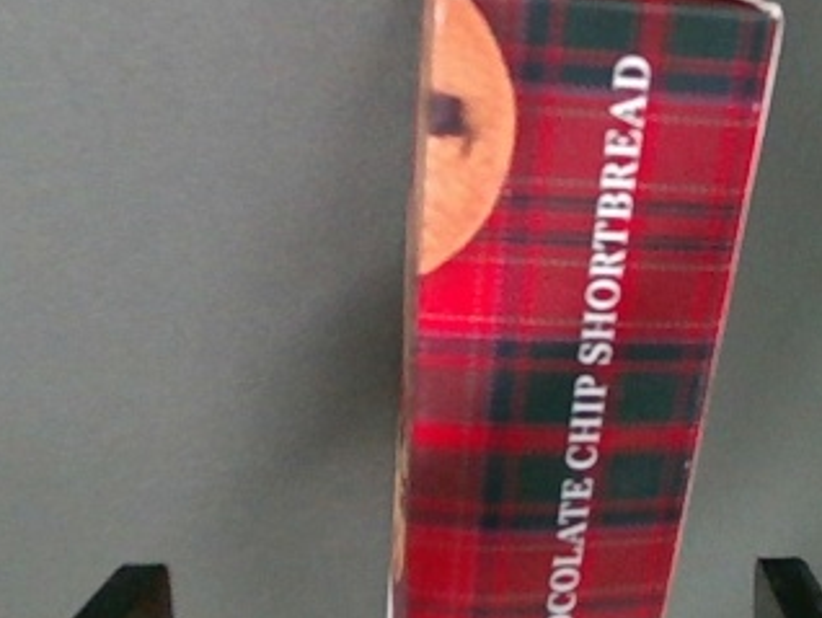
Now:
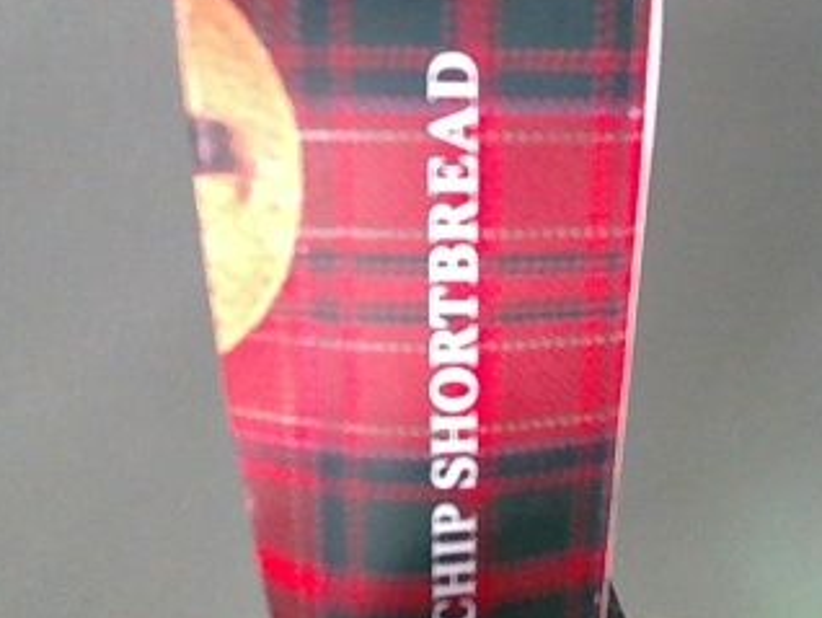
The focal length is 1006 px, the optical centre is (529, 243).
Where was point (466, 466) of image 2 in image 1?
moved
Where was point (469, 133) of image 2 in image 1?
moved
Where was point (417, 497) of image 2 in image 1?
moved
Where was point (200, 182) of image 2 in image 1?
moved
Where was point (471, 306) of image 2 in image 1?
moved
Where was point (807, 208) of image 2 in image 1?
out of view
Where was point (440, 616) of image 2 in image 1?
moved
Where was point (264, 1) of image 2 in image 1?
moved
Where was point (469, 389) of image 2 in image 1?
moved
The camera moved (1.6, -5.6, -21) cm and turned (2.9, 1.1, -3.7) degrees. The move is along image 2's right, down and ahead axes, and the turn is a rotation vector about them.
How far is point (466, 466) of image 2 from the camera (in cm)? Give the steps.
In image 1: it moved, so can't triangulate
Depth ~ 8.6 cm
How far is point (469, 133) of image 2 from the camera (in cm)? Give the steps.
In image 1: it moved, so can't triangulate
Depth ~ 7.7 cm
